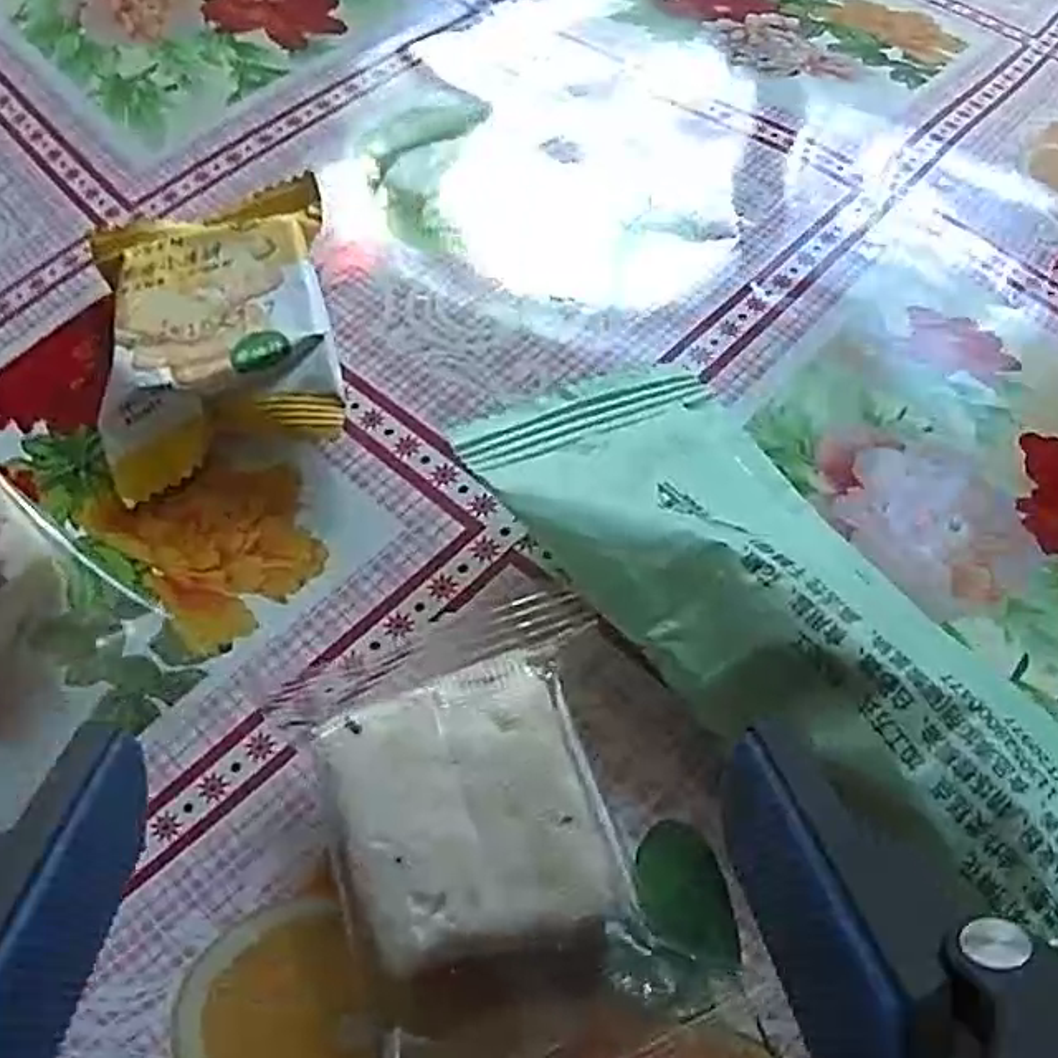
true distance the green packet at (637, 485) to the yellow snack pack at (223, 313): 3.2 in.
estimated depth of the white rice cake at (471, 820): 4.7 in.
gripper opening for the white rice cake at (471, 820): 1.3 in.
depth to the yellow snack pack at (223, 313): 7.2 in.
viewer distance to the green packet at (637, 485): 5.9 in.
